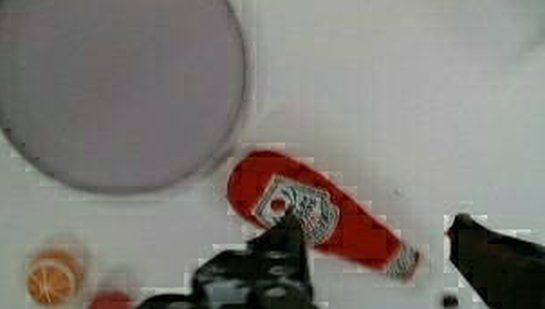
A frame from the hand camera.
[request] Estimate depth: the ketchup located at (x=304, y=205).
[reply] 20.2 inches
[request] distance from camera to the spot at pixel (x=323, y=38)?
[reply] 20.8 inches
[request] Quick check: how far is the spot at pixel (x=27, y=8) from the ketchup located at (x=304, y=205)?
[reply] 11.8 inches
[request] What's the range from the camera to the spot at pixel (x=27, y=8)?
[reply] 18.9 inches
[request] depth of the spot at pixel (x=520, y=196)
[reply] 20.8 inches
[request] dist the spot at pixel (x=323, y=38) to the spot at pixel (x=172, y=114)?
[reply] 6.3 inches
